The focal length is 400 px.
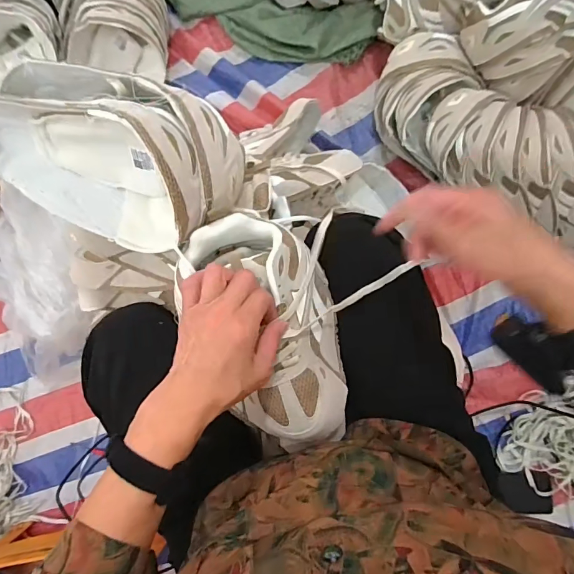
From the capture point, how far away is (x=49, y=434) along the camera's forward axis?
0.878 meters

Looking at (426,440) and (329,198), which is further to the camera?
(329,198)

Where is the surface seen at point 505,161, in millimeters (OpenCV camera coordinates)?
(342, -193, 675)

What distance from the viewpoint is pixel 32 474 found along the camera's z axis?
0.853 metres

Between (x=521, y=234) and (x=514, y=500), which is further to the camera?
(x=514, y=500)

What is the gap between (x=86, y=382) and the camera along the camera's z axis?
0.467 meters

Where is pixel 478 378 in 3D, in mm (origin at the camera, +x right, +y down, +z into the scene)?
(372, 182, 794)

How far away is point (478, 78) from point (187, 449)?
0.779 metres

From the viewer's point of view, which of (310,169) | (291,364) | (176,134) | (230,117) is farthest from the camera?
(230,117)

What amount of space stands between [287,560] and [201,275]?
0.229m

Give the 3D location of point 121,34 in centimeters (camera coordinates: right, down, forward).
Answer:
(-34.2, -51.2, 86.2)

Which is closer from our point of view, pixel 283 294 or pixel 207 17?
pixel 283 294

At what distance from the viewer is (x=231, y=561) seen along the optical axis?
0.760 feet

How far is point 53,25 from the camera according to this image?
87.4 centimetres

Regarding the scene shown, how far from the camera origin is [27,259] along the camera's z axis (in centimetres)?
69.8

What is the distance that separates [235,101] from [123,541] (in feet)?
2.765

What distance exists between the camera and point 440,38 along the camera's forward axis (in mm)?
757

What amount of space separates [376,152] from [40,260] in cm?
68.1

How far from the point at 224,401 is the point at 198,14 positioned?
921 millimetres

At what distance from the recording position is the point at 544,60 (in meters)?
0.686

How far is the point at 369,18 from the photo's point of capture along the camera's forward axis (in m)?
0.885

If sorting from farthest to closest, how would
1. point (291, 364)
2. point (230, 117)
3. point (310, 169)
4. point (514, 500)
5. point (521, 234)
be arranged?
point (230, 117), point (514, 500), point (310, 169), point (291, 364), point (521, 234)

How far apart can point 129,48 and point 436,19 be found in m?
0.603
